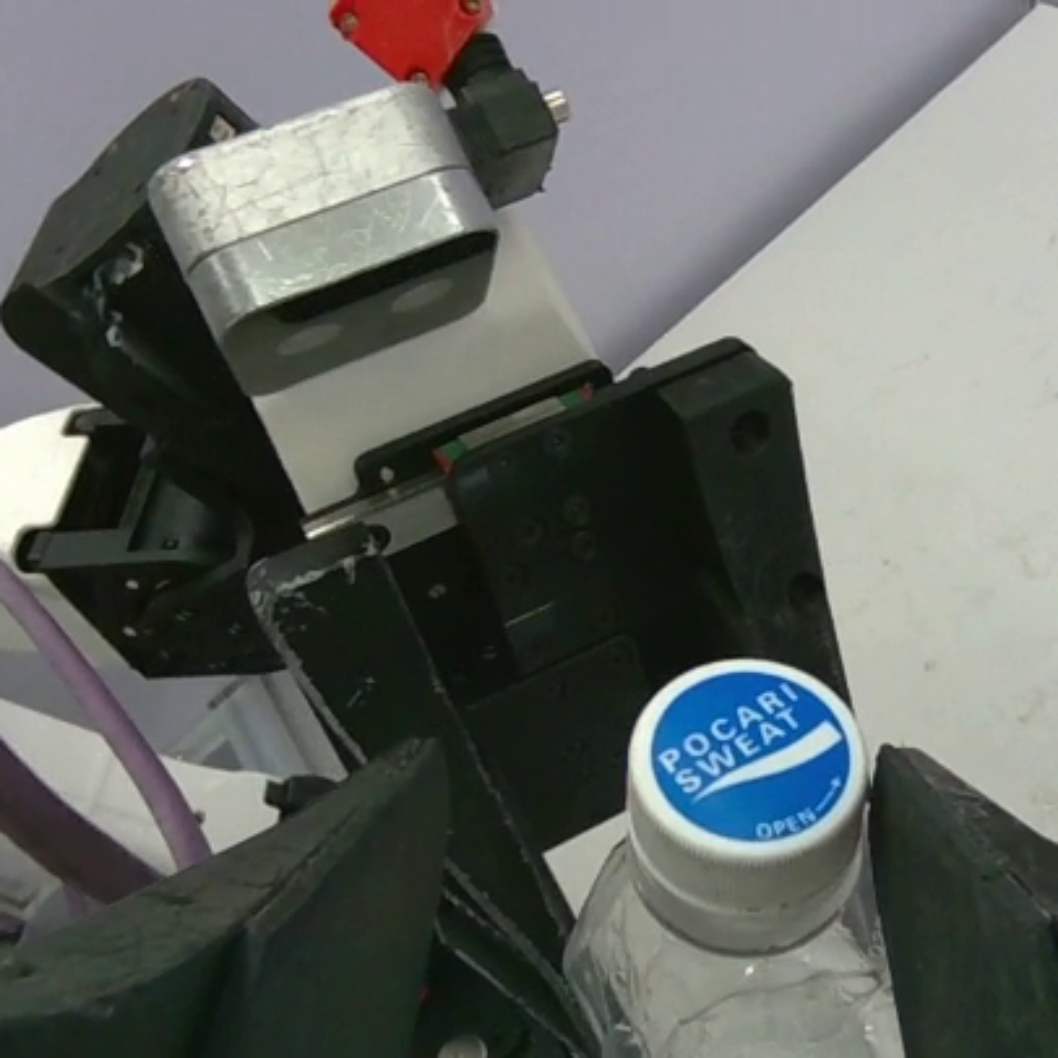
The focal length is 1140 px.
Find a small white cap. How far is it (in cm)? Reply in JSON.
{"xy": [751, 762], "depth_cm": 13.9}
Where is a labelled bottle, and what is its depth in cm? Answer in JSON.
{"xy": [728, 952], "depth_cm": 14.8}
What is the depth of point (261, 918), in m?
0.086
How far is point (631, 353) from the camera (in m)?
0.871
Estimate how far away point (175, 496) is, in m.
0.299
